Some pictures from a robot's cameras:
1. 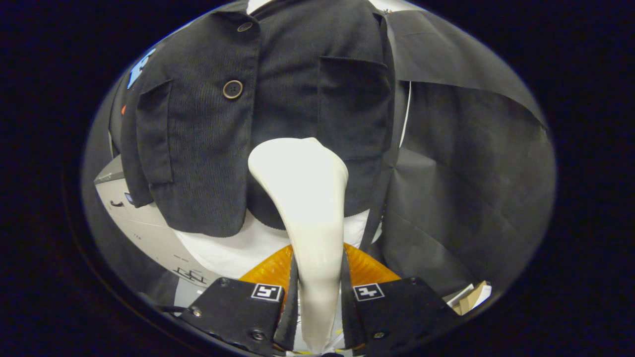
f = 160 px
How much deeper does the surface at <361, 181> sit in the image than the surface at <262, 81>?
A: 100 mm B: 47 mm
A
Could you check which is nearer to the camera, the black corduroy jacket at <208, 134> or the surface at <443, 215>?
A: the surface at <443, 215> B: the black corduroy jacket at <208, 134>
B
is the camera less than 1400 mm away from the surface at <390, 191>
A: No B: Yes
B
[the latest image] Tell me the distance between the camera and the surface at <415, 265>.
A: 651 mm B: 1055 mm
A
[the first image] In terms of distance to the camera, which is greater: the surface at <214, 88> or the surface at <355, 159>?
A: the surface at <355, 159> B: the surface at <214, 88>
A
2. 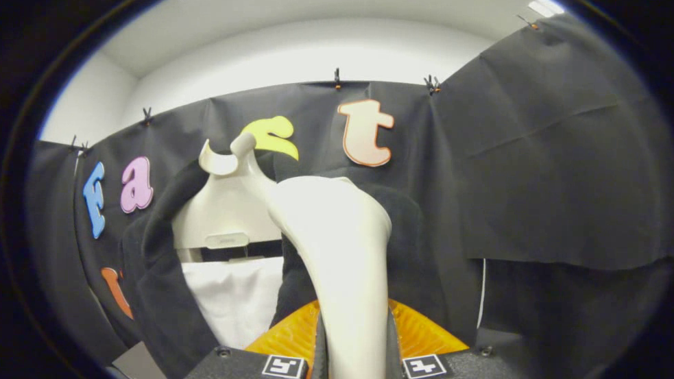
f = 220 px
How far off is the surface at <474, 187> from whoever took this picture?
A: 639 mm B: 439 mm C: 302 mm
A
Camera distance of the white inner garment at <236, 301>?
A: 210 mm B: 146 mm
B
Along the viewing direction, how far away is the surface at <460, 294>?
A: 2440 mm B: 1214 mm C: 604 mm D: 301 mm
C
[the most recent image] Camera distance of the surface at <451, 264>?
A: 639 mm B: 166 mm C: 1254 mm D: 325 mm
A
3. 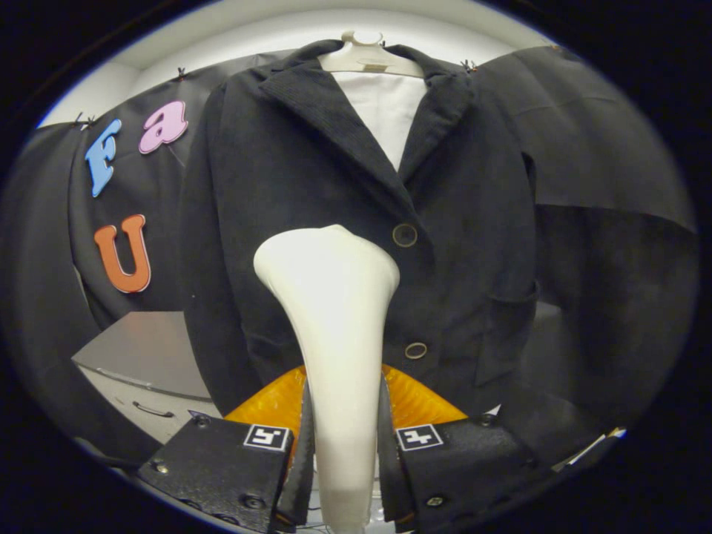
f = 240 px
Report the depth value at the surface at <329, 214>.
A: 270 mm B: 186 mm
B
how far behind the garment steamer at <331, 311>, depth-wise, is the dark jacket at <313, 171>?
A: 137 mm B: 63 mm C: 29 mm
B
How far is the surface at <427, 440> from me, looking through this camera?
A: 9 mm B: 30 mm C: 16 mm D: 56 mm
D
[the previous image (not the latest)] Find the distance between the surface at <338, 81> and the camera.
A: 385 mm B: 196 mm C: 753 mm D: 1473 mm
C
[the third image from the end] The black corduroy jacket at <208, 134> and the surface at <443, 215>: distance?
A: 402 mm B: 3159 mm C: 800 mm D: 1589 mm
C
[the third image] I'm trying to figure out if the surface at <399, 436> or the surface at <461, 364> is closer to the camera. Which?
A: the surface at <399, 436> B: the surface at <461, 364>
A
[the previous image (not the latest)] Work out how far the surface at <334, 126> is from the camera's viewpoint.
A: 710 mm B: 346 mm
A
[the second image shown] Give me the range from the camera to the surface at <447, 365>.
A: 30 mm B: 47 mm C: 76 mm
B
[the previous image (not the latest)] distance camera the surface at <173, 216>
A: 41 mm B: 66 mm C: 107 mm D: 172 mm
D
